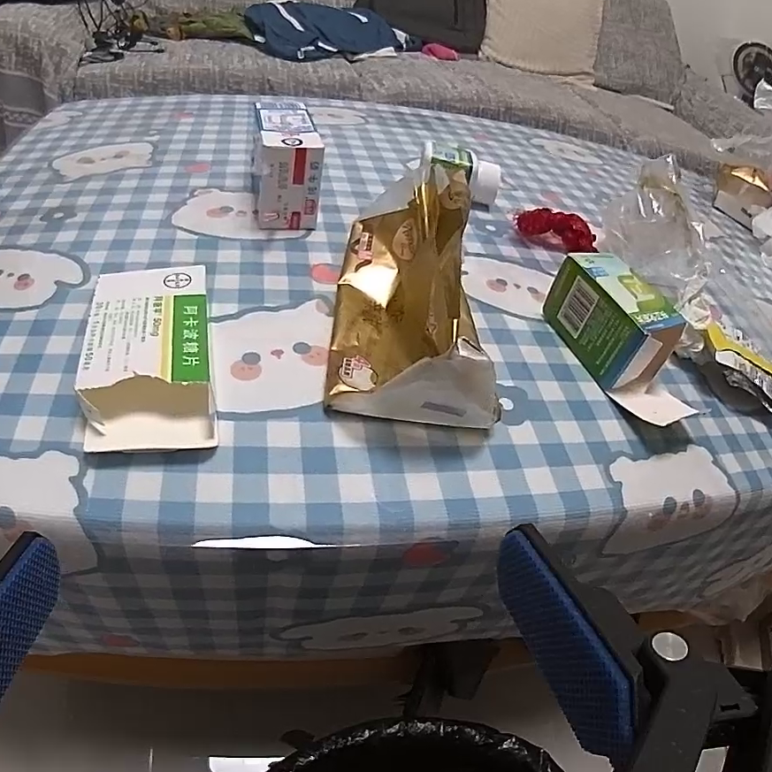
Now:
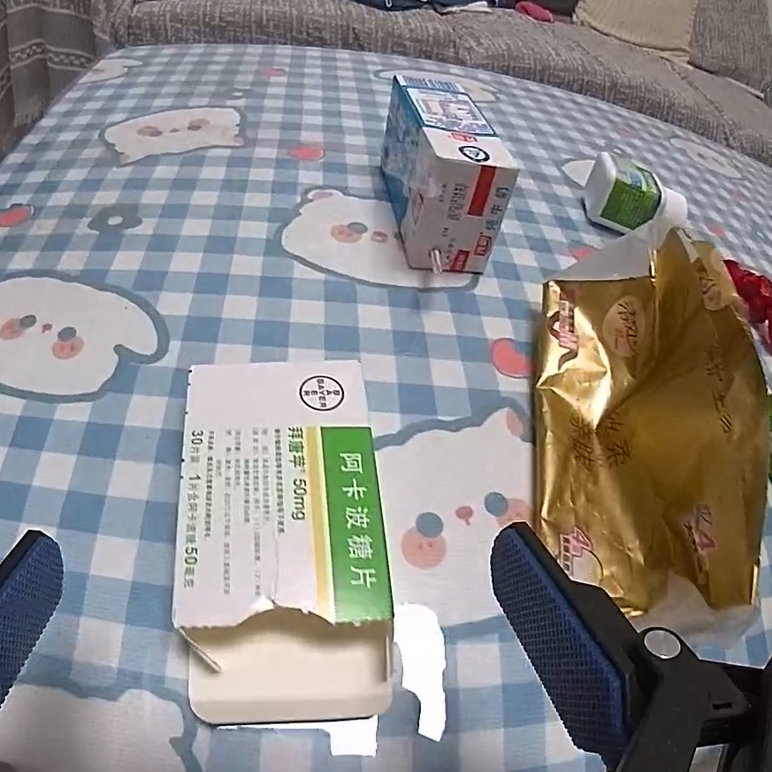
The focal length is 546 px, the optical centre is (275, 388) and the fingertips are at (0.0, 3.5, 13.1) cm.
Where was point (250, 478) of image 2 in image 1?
[127, 320]
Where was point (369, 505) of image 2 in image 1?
[199, 329]
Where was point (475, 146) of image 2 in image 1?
[295, 138]
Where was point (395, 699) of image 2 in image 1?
[220, 451]
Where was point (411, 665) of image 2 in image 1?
[232, 432]
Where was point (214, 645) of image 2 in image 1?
[102, 417]
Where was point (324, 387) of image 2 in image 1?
[179, 277]
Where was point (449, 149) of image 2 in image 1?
[274, 141]
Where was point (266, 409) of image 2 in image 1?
[142, 289]
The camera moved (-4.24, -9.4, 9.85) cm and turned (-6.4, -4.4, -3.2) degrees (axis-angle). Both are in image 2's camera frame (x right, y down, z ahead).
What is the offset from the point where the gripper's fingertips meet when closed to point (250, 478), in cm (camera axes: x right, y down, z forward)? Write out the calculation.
In image 1: (127, 320)
Lens distortion: small
With the camera's turn undone = (127, 320) rotated by (6.4, 4.4, 3.2) degrees = (174, 252)
Disparity in y = 252 - 478 = -226 px
Pixels from centre = 252 - 388 = -136 px
Depth = (focal length × move down - pixels from centre × move ahead) / disparity = (546 × (-9.4) - (-136) × 9.85) / (-226) = (-5132.4 - (-1339.6)) / (-226) = -3792.8 / (-226) = 16.8 cm
Right of the camera = (x - centre x) × depth / focal length = (250 - 275) × 16.8 / 546 = -0.8 cm
Down from the camera = (y - centre y) × depth / focal length = (478 - 388) × 16.8 / 546 = 2.8 cm
Offset = (right, down, depth) - fingertips = (-0.8, 2.8, 16.8) - (0.0, 3.5, 13.1) = (-0.8, -0.7, 3.7) cm
Between the fingers? no
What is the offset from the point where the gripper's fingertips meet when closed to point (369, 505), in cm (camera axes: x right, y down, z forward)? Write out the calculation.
In image 1: (199, 329)
Lens distortion: small
With the camera's turn undone = (199, 329) rotated by (6.4, 4.4, 3.2) degrees = (246, 264)
Disparity in y = 264 - 505 = -241 px
Pixels from centre = 264 - 388 = -124 px
Depth = (focal length × move down - pixels from centre × move ahead) / disparity = (546 × (-9.4) - (-124) × 9.85) / (-241) = (-5132.4 - (-1221.4)) / (-241) = -3911 / (-241) = 16.2 cm
Right of the camera = (x - centre x) × depth / focal length = (369 - 275) × 16.2 / 546 = 2.8 cm
Down from the camera = (y - centre y) × depth / focal length = (505 - 388) × 16.2 / 546 = 3.5 cm
Offset = (right, down, depth) - fingertips = (2.8, 3.5, 16.2) - (0.0, 3.5, 13.1) = (2.8, 0.0, 3.1) cm
Between the fingers? no
